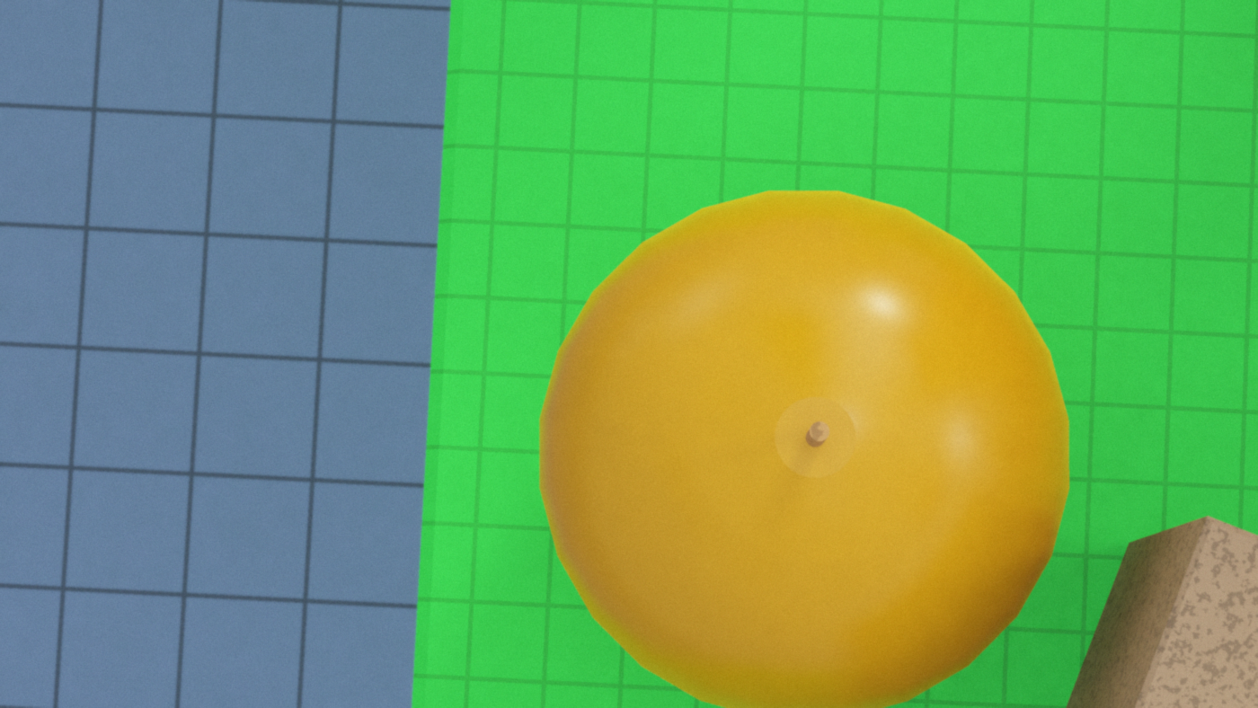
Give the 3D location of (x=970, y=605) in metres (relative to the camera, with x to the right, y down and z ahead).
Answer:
(0.045, 0.033, 0.490)

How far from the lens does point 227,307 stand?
1269 millimetres

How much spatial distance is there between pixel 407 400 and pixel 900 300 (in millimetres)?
788

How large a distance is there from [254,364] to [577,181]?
72.8cm

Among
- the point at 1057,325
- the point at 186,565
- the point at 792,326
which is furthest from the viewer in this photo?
the point at 186,565

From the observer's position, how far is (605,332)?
495mm

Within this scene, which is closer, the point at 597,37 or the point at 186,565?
the point at 597,37

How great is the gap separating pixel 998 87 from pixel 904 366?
8.3 cm

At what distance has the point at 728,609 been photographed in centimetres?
48.4

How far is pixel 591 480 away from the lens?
491 millimetres

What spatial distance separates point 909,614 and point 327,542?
788mm

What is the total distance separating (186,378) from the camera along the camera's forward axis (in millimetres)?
1267

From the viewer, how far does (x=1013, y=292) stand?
0.508 metres

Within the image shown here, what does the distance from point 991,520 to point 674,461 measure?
4.2 cm

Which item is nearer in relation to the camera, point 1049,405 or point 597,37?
point 1049,405

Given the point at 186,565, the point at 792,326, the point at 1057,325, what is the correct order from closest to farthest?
the point at 792,326, the point at 1057,325, the point at 186,565

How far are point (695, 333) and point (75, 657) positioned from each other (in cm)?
80.3

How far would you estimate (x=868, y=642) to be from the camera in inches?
19.16

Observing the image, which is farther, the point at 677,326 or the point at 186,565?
the point at 186,565

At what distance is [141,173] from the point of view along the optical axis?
1.273 metres

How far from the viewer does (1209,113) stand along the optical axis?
55.1 cm

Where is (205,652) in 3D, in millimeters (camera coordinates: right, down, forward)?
(-143, 101, 1258)

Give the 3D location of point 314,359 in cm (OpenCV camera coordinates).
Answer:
(-10.6, 0.2, 126.7)
